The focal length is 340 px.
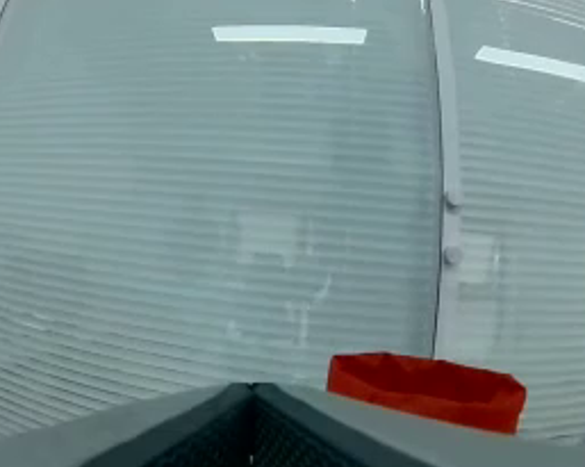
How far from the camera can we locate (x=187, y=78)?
23.88 inches

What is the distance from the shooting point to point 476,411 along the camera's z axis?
22.1cm

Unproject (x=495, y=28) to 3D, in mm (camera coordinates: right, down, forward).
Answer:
(432, -421, 608)

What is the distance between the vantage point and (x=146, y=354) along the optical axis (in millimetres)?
556

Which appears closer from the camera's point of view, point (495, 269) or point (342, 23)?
point (495, 269)

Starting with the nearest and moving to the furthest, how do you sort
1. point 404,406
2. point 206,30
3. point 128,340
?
point 404,406 < point 128,340 < point 206,30

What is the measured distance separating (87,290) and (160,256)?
0.162 meters

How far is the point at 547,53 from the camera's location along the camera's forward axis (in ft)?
1.979

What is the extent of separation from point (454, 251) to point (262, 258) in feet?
1.040

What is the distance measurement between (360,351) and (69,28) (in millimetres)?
923

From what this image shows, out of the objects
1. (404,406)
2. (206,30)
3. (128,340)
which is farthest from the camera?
(206,30)

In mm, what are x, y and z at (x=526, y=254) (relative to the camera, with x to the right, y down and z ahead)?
(420, 38, 562)

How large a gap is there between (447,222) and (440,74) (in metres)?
0.278

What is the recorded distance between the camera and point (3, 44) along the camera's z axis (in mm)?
619

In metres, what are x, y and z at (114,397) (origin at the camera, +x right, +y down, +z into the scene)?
(-0.320, 0.307, 0.546)

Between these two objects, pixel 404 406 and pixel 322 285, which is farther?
pixel 322 285

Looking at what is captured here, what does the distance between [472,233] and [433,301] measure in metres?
0.134

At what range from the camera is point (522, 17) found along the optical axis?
0.612 metres

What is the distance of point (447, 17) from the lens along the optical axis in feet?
1.997

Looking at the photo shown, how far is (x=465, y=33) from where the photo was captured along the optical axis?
0.606 metres

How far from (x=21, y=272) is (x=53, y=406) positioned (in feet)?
0.923

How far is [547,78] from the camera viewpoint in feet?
1.958
